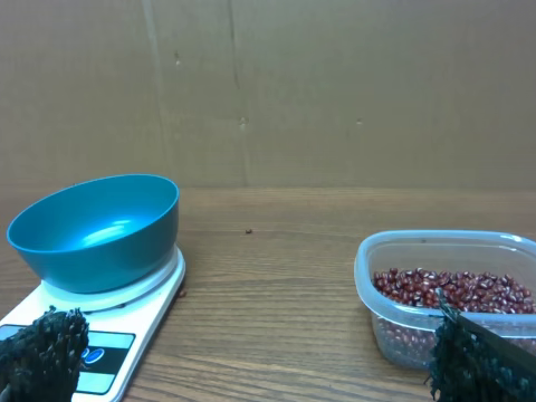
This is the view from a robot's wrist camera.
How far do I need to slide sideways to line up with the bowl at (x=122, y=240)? Left 12.4 centimeters.
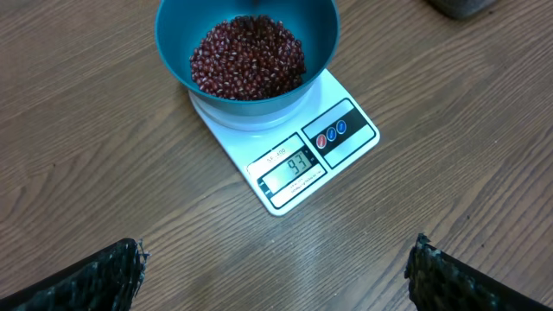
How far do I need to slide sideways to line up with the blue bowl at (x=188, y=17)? Left 9.2 centimeters.
